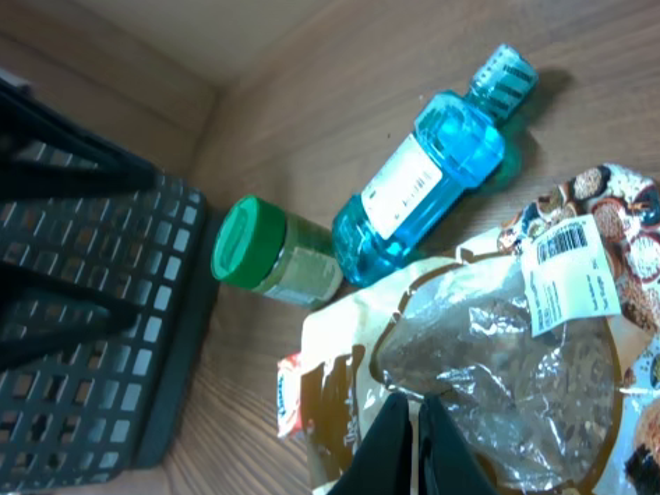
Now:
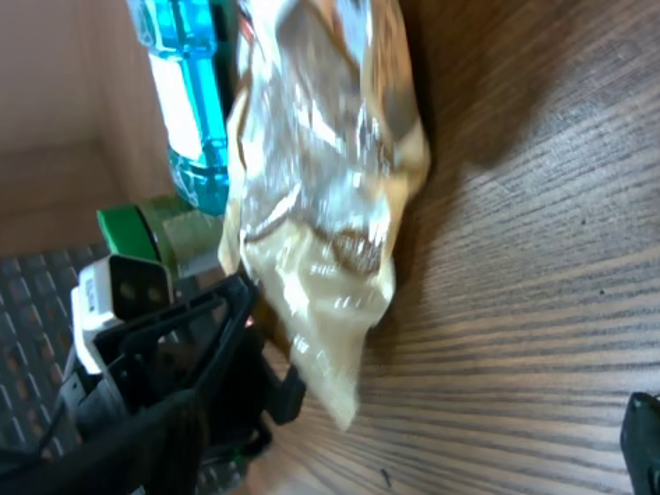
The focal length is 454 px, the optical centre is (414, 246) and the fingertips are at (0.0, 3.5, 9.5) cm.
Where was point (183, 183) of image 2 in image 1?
[351, 240]
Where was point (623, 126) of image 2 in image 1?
out of view
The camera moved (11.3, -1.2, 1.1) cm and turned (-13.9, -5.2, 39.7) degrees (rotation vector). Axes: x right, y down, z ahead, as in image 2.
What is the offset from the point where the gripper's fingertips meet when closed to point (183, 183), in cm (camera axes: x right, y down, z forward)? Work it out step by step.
In image 1: (351, 240)
Lens distortion: small
Without the rotation = (351, 240) rotated by (13.9, 5.2, -39.7) degrees = (362, 166)
Parallax in x = 362 − 183 = 179 px
Pixels from centre = 362 − 414 = -52 px
Depth = (focal length × move right − pixels from centre × move ahead) ÷ parallax = (454 × 11.3 − (-52) × 1.1) ÷ 179 = (5130.2 − (-57.2)) ÷ 179 = 5187.4 ÷ 179 = 29.0 cm
Right of the camera ≈ -14.9 cm
Down from the camera ≈ -4.1 cm
From the fingertips = (right, down, depth) − fingertips = (-14.9, -4.1, 29.0) − (0.0, 3.5, 9.5) = (-14.9, -7.6, 19.5) cm
Would closing now pinch that exact spot? no
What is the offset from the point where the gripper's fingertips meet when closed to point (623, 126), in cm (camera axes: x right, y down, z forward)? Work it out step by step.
In image 1: out of view, so can't triangulate
Depth by eye ≈ 10.4 cm
Right of the camera = (x − centre x) × depth ÷ focal length = (623 − 414) × 10.4 ÷ 454 = 4.8 cm
Down from the camera = (y − centre y) × depth ÷ focal length = (126 − 246) × 10.4 ÷ 454 = -2.7 cm
From the fingertips = (right, down, depth) − fingertips = (4.8, -2.7, 10.4) − (0.0, 3.5, 9.5) = (4.8, -6.2, 0.9) cm
Would closing now pinch that exact spot? no
